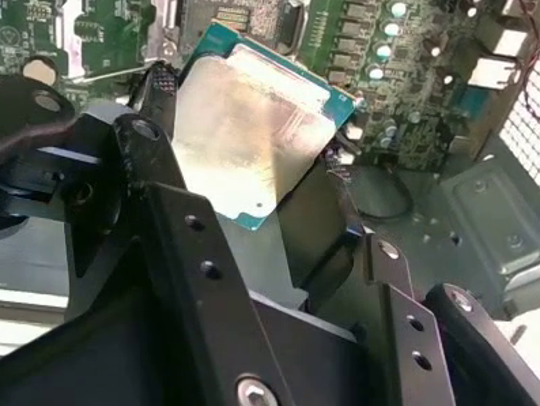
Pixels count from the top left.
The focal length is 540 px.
Question: Estimate how far the cpu @ x=246, y=134 lies from the surface at x=261, y=102 in the physical scene.
Answer: 10 mm

Question: Compute the depth of the surface at x=459, y=364 in camera coordinates.
Answer: 109 mm

Question: What distance is there between the surface at x=437, y=120 and the surface at x=329, y=273?
Answer: 266 mm

Question: Tell me which of the surface at x=329, y=273 and the surface at x=184, y=168 sits nearer to the lens.
Answer: The surface at x=329, y=273

